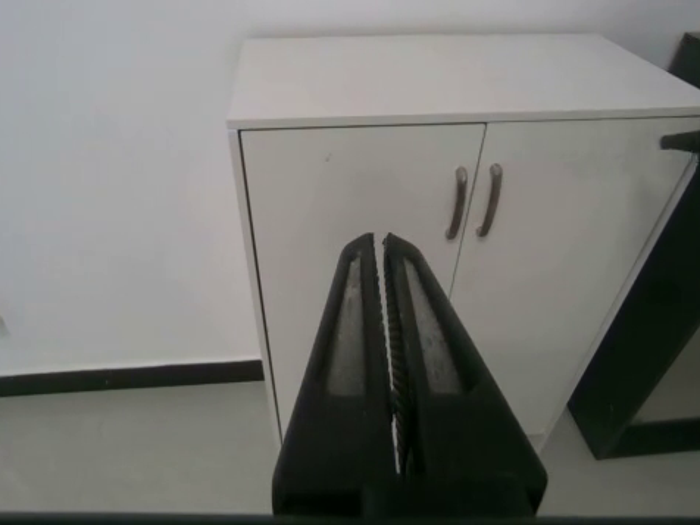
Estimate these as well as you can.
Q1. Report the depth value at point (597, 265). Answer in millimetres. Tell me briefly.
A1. Somewhere near 571 millimetres.

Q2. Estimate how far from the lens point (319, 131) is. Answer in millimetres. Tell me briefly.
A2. I'd estimate 416 millimetres.

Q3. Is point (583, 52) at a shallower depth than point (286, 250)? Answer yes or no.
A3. no

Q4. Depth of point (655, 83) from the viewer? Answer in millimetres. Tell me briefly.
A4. About 501 millimetres.

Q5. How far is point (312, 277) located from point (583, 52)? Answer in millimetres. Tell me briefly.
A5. Somewhere around 421 millimetres.

